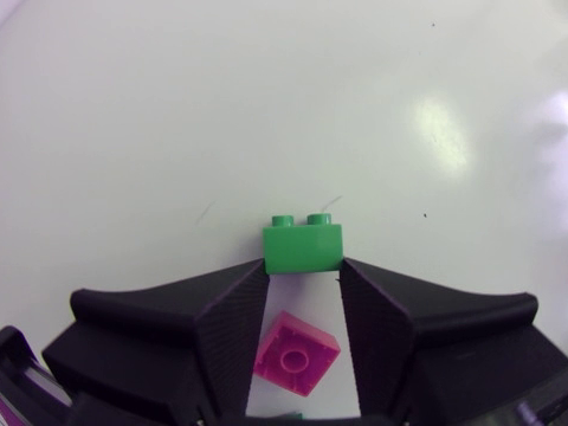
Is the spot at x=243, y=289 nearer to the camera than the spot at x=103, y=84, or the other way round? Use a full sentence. Of the two, the spot at x=103, y=84 and the spot at x=243, y=289, the one nearest the camera is the spot at x=243, y=289.
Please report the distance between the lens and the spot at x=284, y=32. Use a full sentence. Looking through the camera, the spot at x=284, y=32 is about 14.7 cm away.
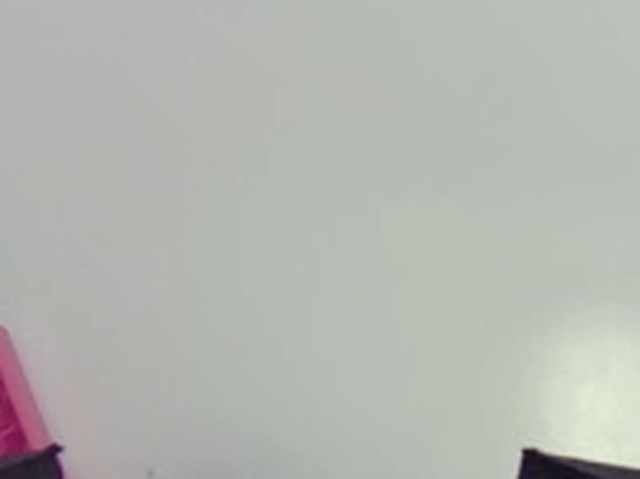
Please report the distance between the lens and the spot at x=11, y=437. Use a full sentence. Looking through the camera, the spot at x=11, y=437 is about 18.1 cm away.
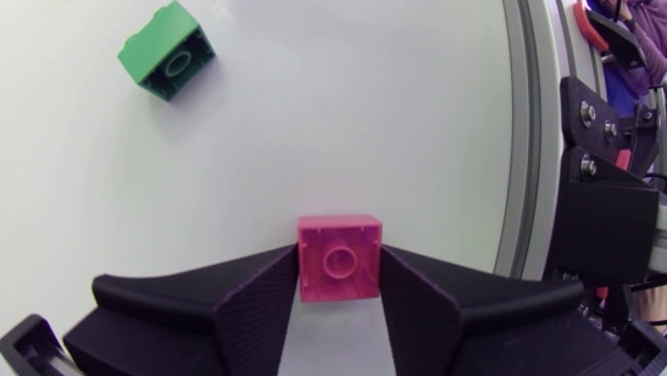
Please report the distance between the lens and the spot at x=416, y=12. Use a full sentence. Looking through the camera, the spot at x=416, y=12 is about 12.3 cm away.
